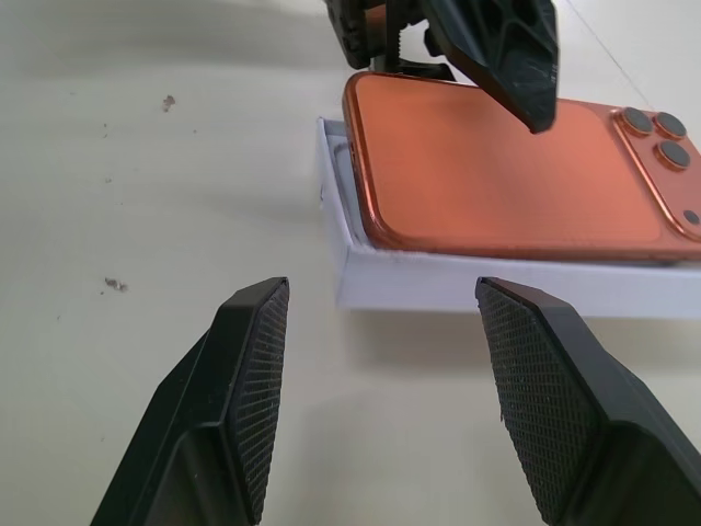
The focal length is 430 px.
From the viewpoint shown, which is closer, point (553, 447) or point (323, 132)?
point (553, 447)

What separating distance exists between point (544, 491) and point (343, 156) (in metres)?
0.107

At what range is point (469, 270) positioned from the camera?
11.9cm

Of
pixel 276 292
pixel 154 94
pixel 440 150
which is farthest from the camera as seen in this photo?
pixel 154 94

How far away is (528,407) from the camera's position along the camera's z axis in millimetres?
75

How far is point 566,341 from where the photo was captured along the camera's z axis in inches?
2.65

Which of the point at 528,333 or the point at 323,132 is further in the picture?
the point at 323,132

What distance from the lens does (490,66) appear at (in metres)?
0.110

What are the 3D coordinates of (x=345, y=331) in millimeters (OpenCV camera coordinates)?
(0, 22, 137)

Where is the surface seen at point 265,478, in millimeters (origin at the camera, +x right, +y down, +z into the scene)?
(-14, 38, 75)

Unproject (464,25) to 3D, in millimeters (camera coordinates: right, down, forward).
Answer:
(31, -62, 112)

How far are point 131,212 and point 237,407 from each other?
0.395ft

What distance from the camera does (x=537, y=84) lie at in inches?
4.25

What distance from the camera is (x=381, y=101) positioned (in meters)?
0.144

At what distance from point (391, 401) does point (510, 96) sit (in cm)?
8.9

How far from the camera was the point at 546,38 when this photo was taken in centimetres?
10.7

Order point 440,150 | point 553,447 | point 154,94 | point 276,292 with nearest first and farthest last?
point 553,447 → point 276,292 → point 440,150 → point 154,94

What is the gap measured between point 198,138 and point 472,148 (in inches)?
4.48

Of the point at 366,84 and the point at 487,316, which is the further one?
the point at 366,84

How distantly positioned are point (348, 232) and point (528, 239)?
51 mm

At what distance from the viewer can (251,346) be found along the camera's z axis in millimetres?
70

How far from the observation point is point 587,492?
0.202 feet

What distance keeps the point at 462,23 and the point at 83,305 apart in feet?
0.450
